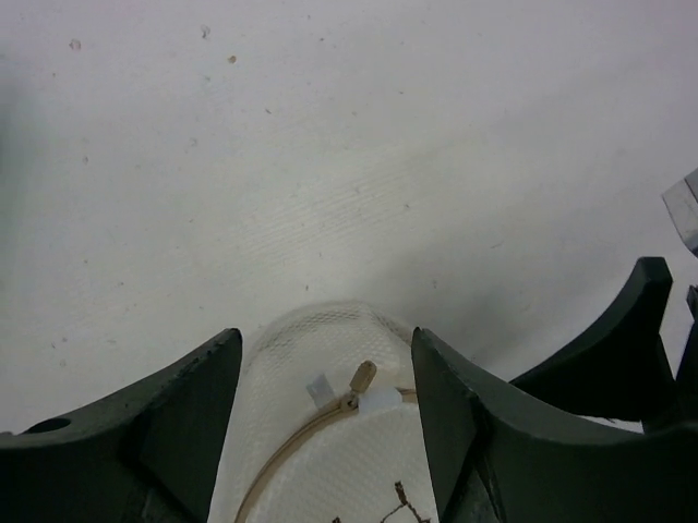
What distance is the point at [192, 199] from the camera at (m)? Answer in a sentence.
From where the picture was taken, the point at [192, 199] is about 0.309 m away.
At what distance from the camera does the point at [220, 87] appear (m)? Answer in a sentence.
The point at [220, 87] has a depth from the camera of 0.316 m.
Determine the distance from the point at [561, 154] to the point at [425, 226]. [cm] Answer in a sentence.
Measured point to point, the point at [561, 154] and the point at [425, 226] are 14.1 cm apart.
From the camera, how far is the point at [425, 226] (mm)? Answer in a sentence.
The point at [425, 226] sits 341 mm from the camera.
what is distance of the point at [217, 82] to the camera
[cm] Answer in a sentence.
The depth of the point at [217, 82] is 31.6 cm.
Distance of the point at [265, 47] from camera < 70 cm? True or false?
true
